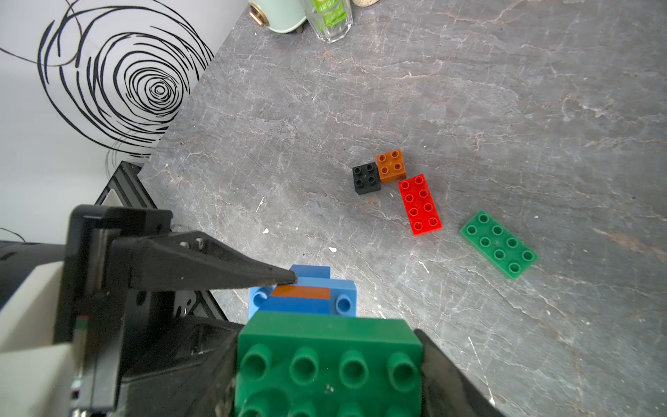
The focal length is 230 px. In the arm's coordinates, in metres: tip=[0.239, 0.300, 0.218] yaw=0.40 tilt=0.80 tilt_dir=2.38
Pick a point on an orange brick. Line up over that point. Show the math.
Orange brick: at (390, 161)
Going straight down, the gripper lands at: (328, 340)
Gap right in the picture: about 0.007 m
Gap up in the picture: about 0.155 m
Picture right, in the arm's axes = (cos(yaw), sin(yaw)) = (cos(0.40), sin(0.40)) = (0.921, 0.389)
Picture up, in the arm's axes = (-sin(yaw), cos(yaw)) = (-0.389, 0.921)
Move = gap right * picture right + gap up * picture up = 0.007 * (0.921, 0.389) + 0.155 * (-0.389, 0.921) = (-0.054, 0.145) m
Target = tip + move = (0.239, 0.300) + (-0.054, 0.145) = (0.185, 0.445) m
Length of the move = sqrt((-0.054)^2 + 0.145^2) = 0.155 m
Lined up to begin with (within 0.02 m)? 0.155 >= 0.02, so no
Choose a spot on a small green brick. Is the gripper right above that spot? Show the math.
Small green brick: at (515, 256)
Going straight down, the gripper lands at: (328, 340)
Gap right in the picture: about 0.121 m
Gap up in the picture: about 0.041 m
Picture right, in the arm's axes = (cos(yaw), sin(yaw)) = (cos(0.40), sin(0.40)) = (0.921, 0.389)
Picture up, in the arm's axes = (-sin(yaw), cos(yaw)) = (-0.389, 0.921)
Move = gap right * picture right + gap up * picture up = 0.121 * (0.921, 0.389) + 0.041 * (-0.389, 0.921) = (0.095, 0.085) m
Target = tip + move = (0.239, 0.300) + (0.095, 0.085) = (0.334, 0.385) m
Length of the move = sqrt(0.095^2 + 0.085^2) = 0.127 m
Lined up (within 0.02 m)? 0.127 >= 0.02, so no
